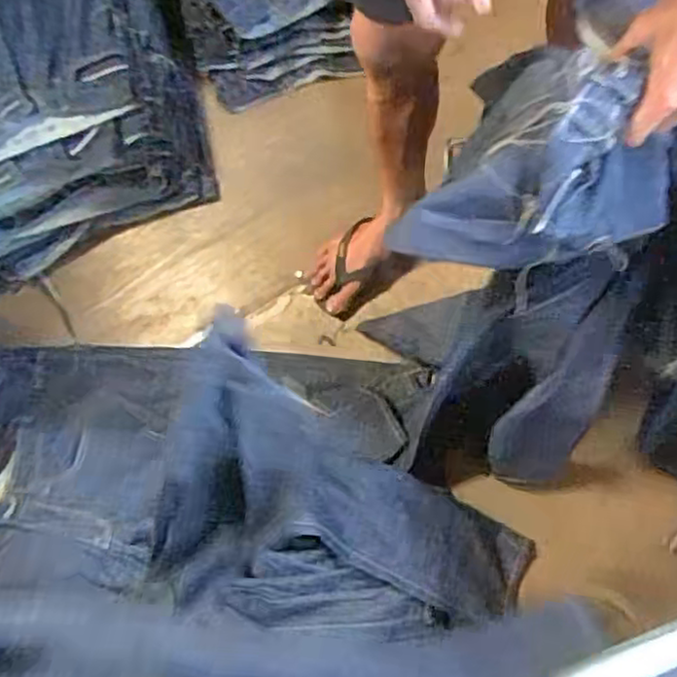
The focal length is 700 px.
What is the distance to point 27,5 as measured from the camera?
114.8 centimetres

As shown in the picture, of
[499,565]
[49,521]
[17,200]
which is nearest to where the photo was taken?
[49,521]

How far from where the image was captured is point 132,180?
3.979 ft

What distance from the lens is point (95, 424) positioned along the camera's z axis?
3.513 ft

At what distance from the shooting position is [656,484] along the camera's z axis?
104.7 cm

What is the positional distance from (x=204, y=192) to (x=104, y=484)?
532 millimetres

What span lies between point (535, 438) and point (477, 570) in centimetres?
26.4

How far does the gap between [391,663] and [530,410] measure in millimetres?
434

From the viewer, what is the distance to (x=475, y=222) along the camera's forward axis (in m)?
0.600

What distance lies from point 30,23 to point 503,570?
3.646ft

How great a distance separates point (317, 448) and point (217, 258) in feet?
1.299

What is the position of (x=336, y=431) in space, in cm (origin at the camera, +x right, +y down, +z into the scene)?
(0.3, 13.8, 105.0)

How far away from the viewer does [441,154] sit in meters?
1.197

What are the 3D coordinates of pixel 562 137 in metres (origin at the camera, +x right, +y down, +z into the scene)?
(0.179, -0.159, 0.529)

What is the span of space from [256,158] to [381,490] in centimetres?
63.4

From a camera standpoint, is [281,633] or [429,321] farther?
[429,321]

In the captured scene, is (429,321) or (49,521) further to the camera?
(429,321)

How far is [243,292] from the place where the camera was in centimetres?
121.4

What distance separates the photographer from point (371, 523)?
101.4 centimetres

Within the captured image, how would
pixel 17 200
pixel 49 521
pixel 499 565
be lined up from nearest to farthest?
pixel 49 521
pixel 499 565
pixel 17 200

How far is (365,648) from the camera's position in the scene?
99.7cm

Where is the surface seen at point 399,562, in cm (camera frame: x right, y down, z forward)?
(9.2, 31.9, 99.8)

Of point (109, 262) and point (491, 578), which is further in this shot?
point (109, 262)
